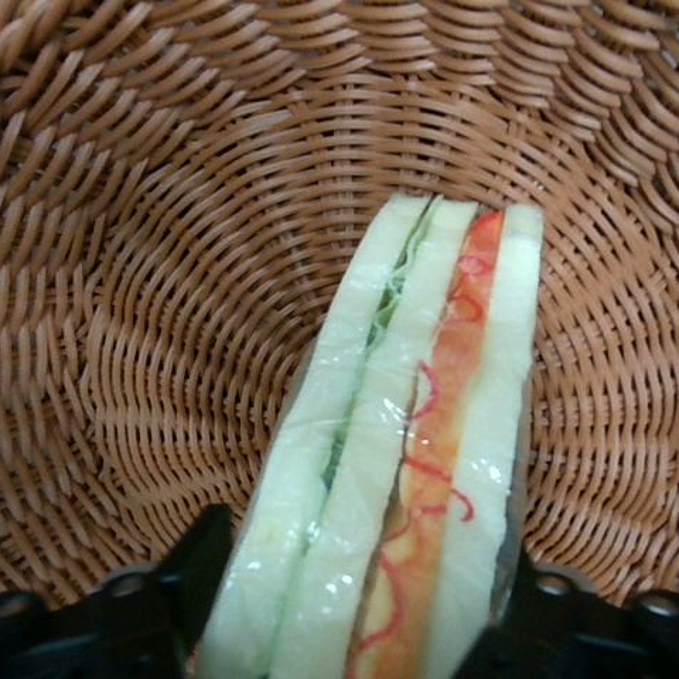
Suppose the picture is rotated 270 degrees counterclockwise. Is the reddish-brown wicker basket near column 118, row 282 then in the bottom or top half?
top
Left or right: which direction should I push the reddish-brown wicker basket near column 118, row 282 to widen its gap from the photo's centre line?
left
